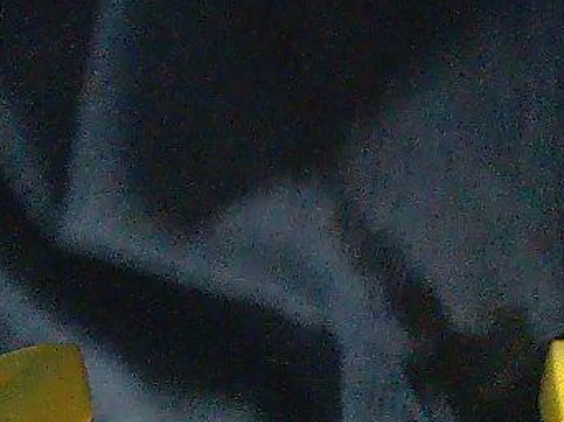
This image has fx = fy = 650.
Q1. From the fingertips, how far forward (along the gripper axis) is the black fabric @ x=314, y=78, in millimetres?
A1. 25 millimetres more.

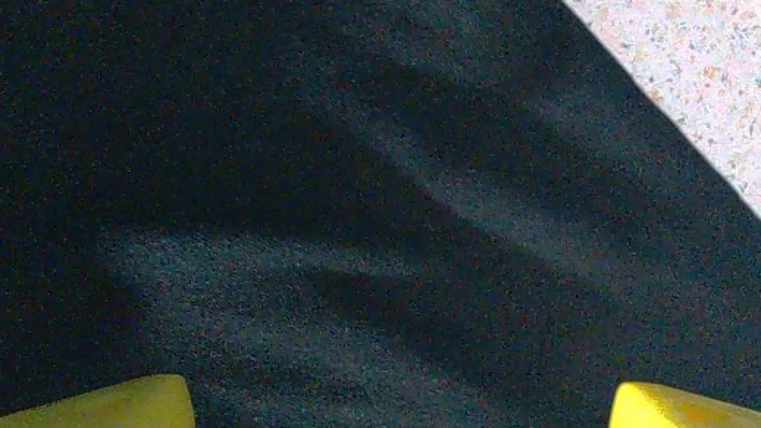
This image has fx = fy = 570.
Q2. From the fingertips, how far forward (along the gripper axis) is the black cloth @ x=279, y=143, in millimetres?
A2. 42 millimetres more.

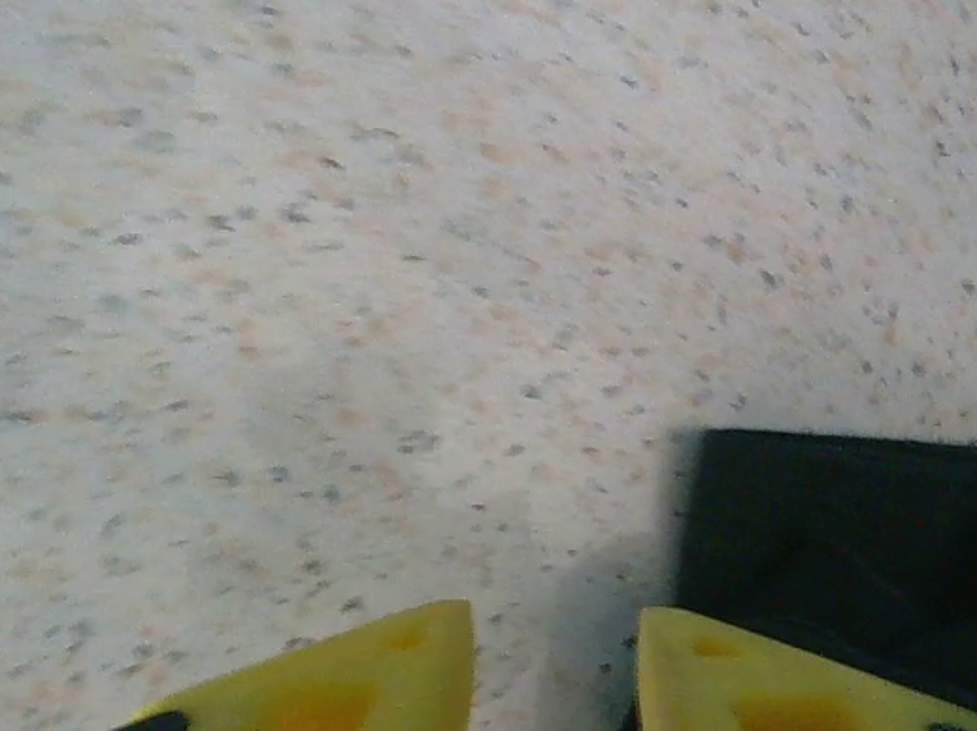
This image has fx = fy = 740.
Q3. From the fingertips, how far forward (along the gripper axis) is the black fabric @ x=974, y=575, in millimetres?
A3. 43 millimetres more.

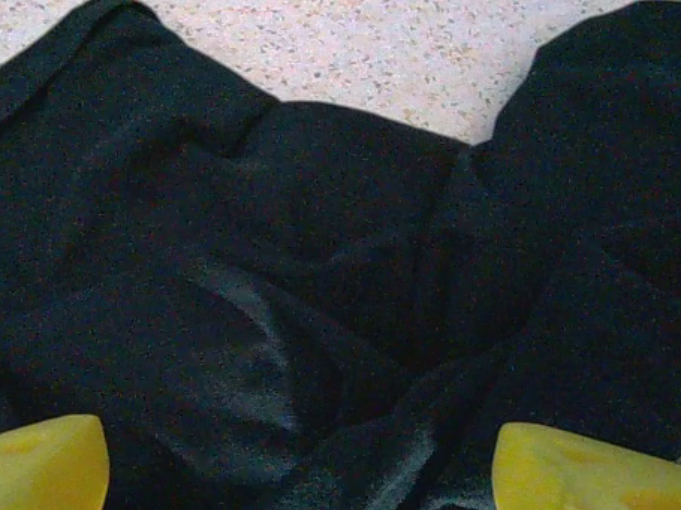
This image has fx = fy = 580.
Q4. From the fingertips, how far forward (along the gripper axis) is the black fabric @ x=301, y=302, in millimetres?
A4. 88 millimetres more.

